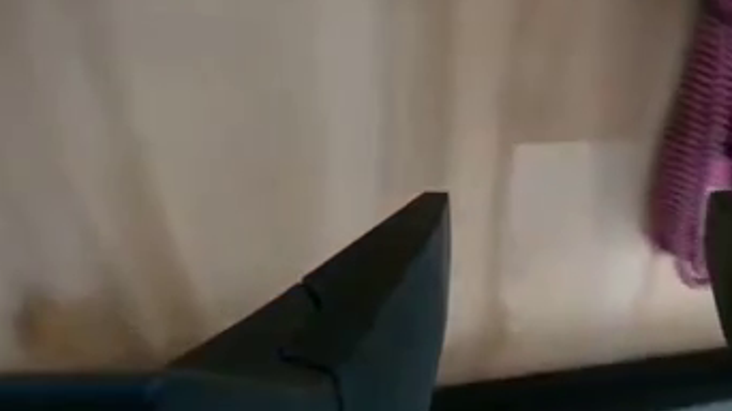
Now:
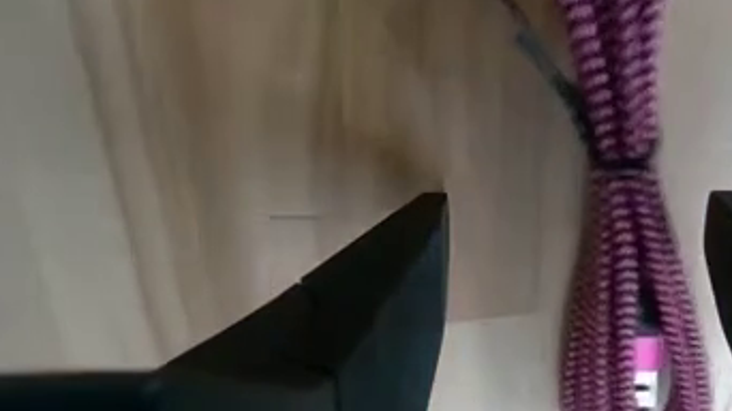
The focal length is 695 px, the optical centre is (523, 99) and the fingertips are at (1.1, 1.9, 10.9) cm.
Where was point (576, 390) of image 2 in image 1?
[660, 208]
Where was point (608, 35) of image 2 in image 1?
out of view
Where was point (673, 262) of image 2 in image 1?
out of view
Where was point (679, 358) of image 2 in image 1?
out of view
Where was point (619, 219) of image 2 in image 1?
[716, 64]
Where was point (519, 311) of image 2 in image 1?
[624, 136]
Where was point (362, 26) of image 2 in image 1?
out of view
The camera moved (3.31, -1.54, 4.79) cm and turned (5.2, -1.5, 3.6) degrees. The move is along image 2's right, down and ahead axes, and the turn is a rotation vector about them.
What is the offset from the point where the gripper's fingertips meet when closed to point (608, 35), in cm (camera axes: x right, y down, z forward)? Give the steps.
Match in image 1: out of view, so can't triangulate
Estimated depth ≈ 9.8 cm
Right of the camera = (x - centre x) * depth / focal length = (608 - 523) * 9.8 / 695 = 1.2 cm
Down from the camera = (y - centre y) * depth / focal length = (35 - 99) * 9.8 / 695 = -0.9 cm
Offset = (right, down, depth) - fingertips = (1.2, -0.9, 9.8) - (1.1, 1.9, 10.9) = (0.1, -2.8, -1.1) cm
If I closed now, would that point be between the fingertips? no
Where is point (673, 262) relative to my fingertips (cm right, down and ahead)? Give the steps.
Match in image 1: out of view, so can't triangulate
Estimated depth ≈ 11.9 cm
Right of the camera = (x - centre x) * depth / focal length = (673 - 523) * 11.9 / 695 = 2.6 cm
Down from the camera = (y - centre y) * depth / focal length = (262 - 99) * 11.9 / 695 = 2.8 cm
Offset = (right, down, depth) - fingertips = (2.6, 2.8, 11.9) - (1.1, 1.9, 10.9) = (1.5, 0.9, 1.0) cm
If I closed now, would that point be between the fingertips? maybe
